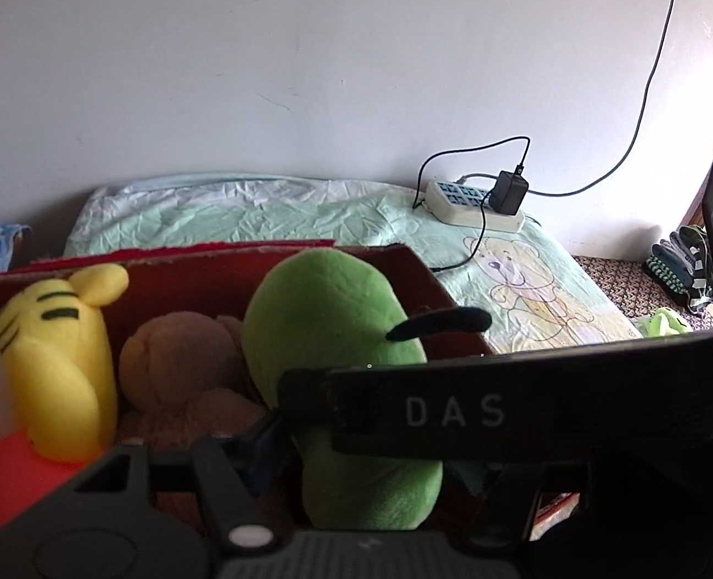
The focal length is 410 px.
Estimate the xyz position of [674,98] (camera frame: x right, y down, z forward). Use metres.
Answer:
(0.797, -0.510, 0.721)

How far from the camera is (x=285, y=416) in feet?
0.42

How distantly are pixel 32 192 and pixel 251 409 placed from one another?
54.4 cm

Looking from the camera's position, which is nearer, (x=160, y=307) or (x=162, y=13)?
(x=160, y=307)

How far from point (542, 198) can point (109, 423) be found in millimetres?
875

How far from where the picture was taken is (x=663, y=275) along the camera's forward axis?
1009 mm

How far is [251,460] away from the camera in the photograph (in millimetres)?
99

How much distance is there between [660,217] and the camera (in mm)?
1013

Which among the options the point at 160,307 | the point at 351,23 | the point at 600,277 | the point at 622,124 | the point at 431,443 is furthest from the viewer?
the point at 600,277

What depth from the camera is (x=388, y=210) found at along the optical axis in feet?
1.94

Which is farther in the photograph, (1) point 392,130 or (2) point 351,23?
(1) point 392,130

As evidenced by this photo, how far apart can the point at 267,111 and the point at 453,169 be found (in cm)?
33.8

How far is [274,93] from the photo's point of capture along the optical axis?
1.679 ft

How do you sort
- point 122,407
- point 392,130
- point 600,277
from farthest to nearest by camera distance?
point 600,277 → point 392,130 → point 122,407

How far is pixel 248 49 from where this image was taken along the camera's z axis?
0.46m

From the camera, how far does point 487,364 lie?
0.07 meters

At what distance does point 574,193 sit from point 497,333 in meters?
0.60

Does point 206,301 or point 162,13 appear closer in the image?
point 206,301

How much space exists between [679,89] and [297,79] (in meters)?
0.95

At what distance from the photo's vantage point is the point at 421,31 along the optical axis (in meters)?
0.51

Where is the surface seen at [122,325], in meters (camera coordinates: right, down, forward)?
(-0.132, 0.018, 0.203)

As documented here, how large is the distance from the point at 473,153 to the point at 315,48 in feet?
1.11

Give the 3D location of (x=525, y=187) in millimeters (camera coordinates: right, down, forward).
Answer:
(262, -163, 589)
